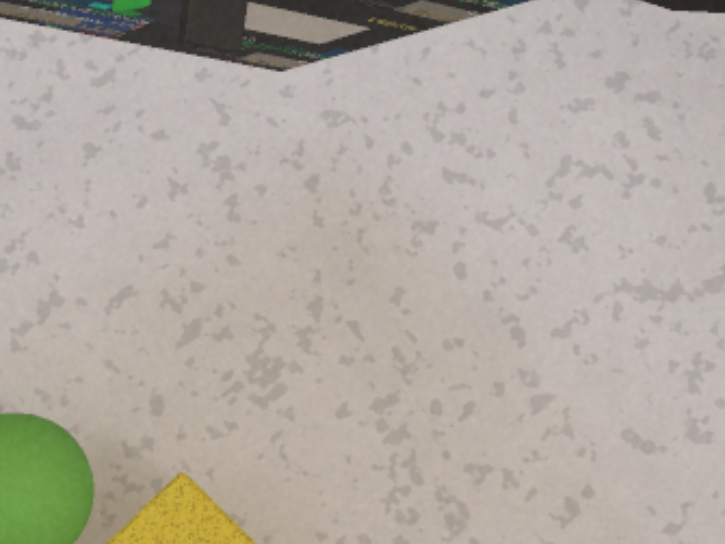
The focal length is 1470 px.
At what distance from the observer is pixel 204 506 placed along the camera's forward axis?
2.027 ft

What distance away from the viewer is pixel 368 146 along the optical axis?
0.718 metres

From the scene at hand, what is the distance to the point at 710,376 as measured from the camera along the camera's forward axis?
68.9cm

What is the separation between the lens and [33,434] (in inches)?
23.56

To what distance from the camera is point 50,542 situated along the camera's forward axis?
0.595 meters

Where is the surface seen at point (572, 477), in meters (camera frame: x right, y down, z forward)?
(0.095, 0.093, 0.667)

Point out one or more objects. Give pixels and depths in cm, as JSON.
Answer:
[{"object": "ball", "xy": [14, 493], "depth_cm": 58.3}]

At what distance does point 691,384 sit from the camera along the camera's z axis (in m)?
0.686

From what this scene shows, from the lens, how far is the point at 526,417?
676mm

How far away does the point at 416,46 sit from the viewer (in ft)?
2.425
